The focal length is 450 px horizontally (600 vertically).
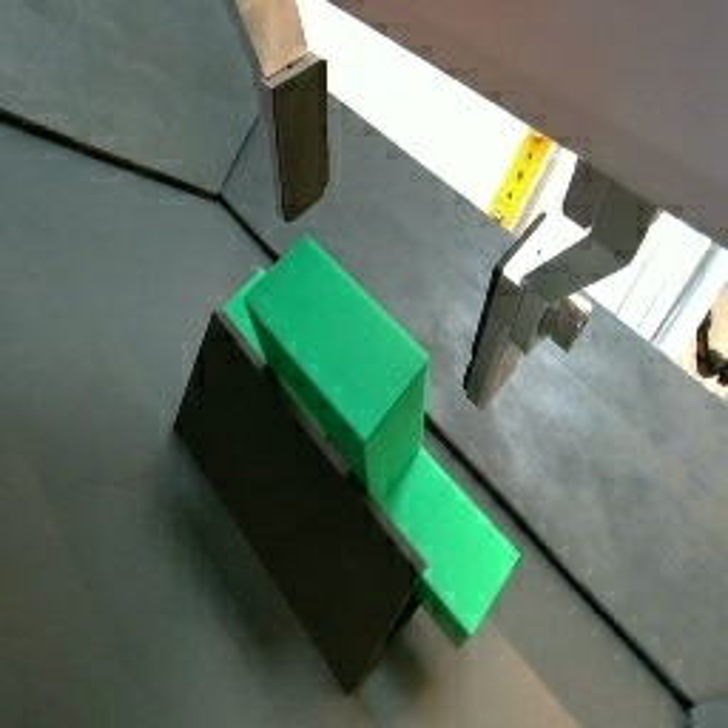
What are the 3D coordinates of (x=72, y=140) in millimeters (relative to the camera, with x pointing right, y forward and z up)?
(-241, 375, 145)

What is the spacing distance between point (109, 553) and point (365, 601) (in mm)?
88

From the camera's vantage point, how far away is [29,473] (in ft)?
0.497

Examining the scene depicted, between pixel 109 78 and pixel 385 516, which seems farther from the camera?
pixel 109 78

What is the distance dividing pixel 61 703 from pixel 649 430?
16.65 inches

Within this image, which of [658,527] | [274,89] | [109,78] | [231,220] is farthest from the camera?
[231,220]

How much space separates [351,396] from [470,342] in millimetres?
304

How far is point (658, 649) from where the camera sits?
12.24 inches

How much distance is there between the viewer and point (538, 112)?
65mm

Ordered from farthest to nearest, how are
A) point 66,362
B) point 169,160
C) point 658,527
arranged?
point 169,160 > point 658,527 > point 66,362

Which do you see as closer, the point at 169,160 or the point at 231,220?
the point at 169,160

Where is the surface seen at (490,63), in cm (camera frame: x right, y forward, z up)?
(2.1, 6.8, 3.5)

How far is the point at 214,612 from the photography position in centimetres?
15.5

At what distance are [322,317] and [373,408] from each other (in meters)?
0.031

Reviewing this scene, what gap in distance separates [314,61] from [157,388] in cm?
14.4

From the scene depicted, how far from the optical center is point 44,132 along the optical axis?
0.360m

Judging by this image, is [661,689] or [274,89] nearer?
[274,89]

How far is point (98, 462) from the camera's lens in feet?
0.561

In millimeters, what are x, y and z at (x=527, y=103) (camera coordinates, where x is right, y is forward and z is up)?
(26, 66, 30)

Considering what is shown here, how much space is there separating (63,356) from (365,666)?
165 mm

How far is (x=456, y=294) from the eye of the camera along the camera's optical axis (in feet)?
1.463

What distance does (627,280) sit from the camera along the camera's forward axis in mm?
545

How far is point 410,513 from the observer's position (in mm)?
179
